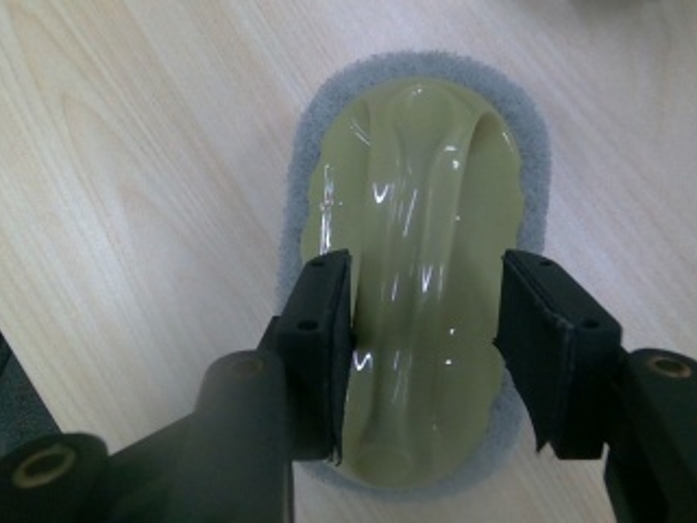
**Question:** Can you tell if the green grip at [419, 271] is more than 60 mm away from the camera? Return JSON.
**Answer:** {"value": true}

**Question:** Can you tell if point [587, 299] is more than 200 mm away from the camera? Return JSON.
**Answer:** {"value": false}

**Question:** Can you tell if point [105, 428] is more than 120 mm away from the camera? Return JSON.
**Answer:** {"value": true}

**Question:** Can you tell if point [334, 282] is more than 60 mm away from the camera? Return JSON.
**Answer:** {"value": true}

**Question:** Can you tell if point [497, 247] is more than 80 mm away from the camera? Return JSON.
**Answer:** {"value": true}

